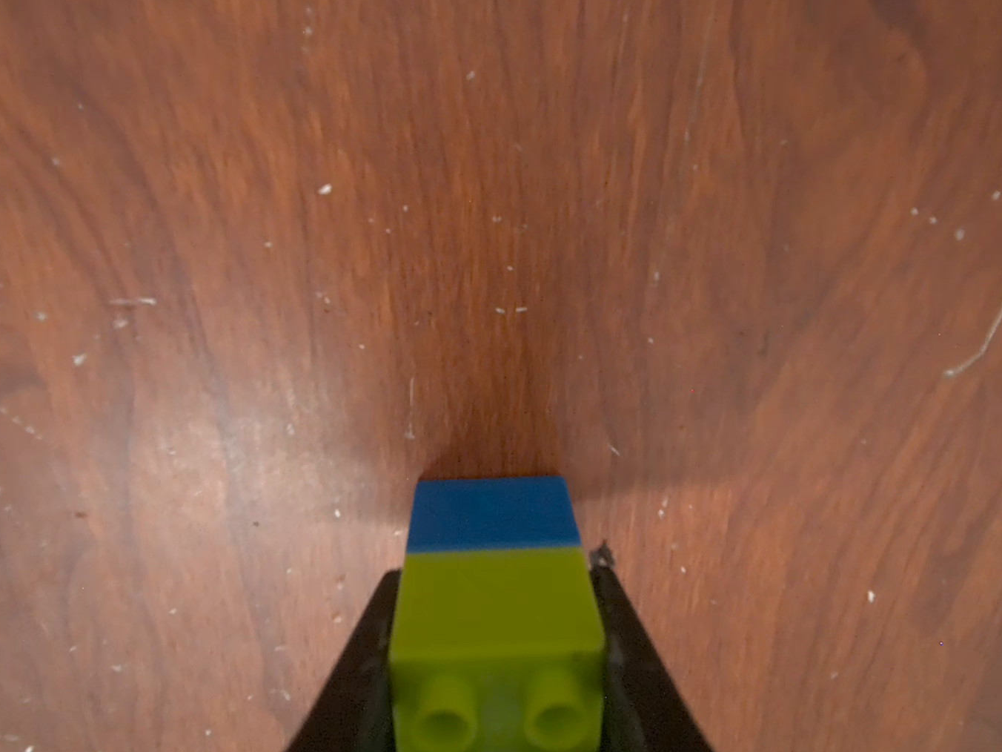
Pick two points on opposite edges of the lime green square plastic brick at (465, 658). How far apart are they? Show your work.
Actual span ≈ 3.0 cm
Edge pixels: (389, 658), (602, 658)
Span in the image = 602 - 389 = 213 px
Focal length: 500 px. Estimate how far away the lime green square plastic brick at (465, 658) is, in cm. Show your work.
Depth = focal length * actual span / span in the image = 500 * 3.0 / 213 = 7.0 cm
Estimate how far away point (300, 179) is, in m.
0.085
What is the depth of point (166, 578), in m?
0.106
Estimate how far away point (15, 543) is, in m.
0.101
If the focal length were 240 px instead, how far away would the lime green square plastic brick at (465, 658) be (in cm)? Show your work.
Depth = focal length * actual span / span in the image = 240 * 3.0 / 213 = 3.4 cm
